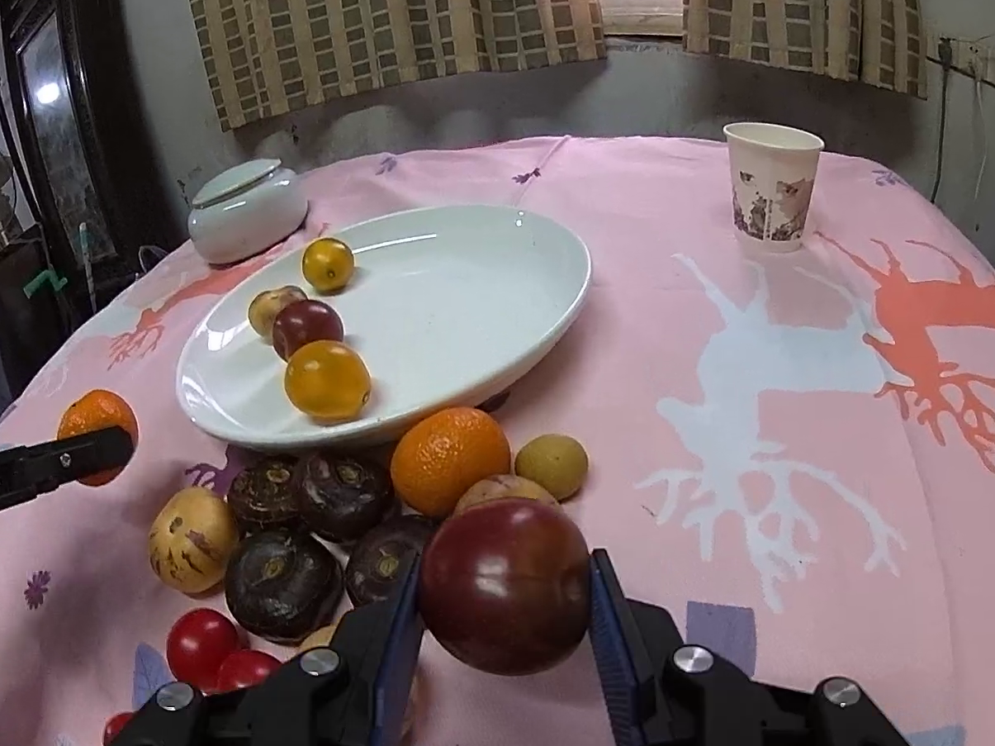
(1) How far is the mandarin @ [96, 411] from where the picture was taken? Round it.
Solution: Roughly 7 inches
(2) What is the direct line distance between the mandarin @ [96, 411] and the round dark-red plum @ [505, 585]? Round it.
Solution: Roughly 8 inches
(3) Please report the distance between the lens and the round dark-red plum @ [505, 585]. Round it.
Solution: Roughly 4 inches
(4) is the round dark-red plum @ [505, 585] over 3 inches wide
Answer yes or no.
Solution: No
